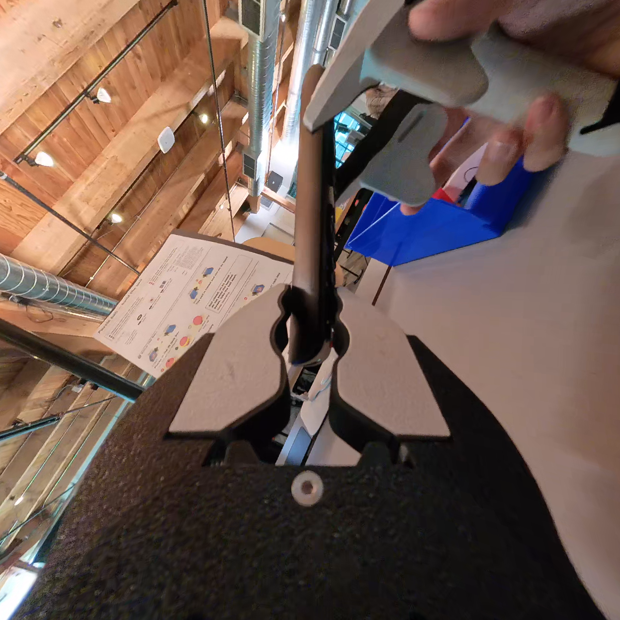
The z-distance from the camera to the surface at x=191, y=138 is 4353 millimeters.
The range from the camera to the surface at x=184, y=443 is 60 millimeters.
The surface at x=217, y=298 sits 491 millimeters from the camera.
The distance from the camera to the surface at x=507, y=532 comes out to 44 millimeters.
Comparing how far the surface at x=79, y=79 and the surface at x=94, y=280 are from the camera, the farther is the surface at x=94, y=280.
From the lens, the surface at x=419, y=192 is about 172 millimeters away.
